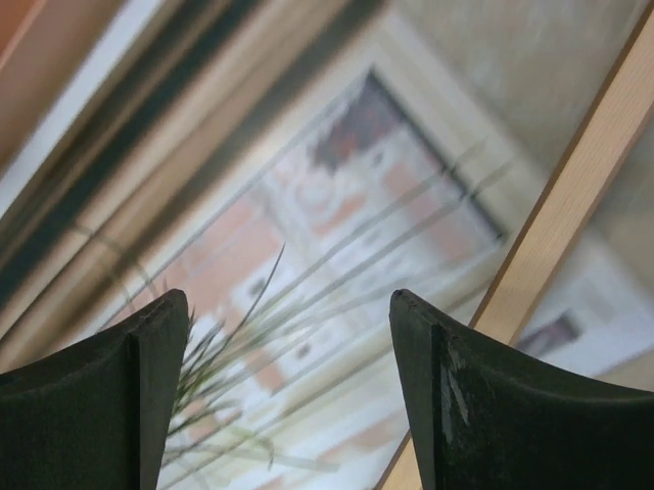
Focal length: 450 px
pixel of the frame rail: (588,194)
